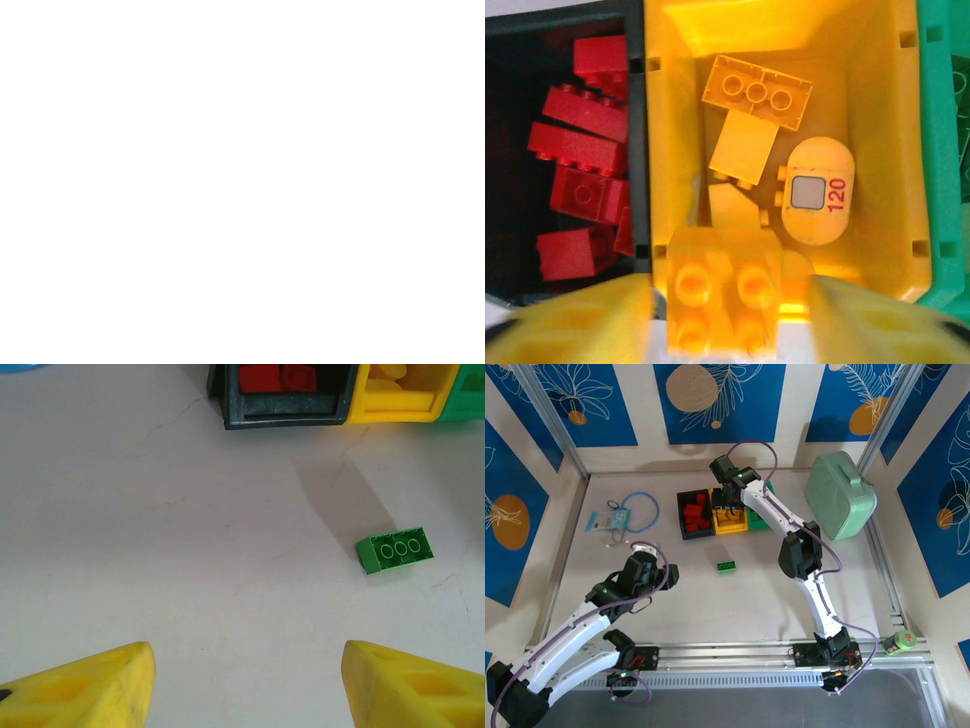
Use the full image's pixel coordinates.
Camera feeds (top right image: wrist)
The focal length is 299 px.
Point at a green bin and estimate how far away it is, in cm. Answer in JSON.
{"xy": [932, 152], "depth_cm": 12.3}
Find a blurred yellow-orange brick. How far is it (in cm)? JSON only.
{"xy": [724, 303], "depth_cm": 8.8}
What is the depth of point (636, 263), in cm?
14.3
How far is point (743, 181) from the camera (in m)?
0.18
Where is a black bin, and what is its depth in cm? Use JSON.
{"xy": [635, 113], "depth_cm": 14.2}
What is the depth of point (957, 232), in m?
0.12
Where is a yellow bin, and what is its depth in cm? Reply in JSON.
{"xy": [663, 152], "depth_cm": 14.0}
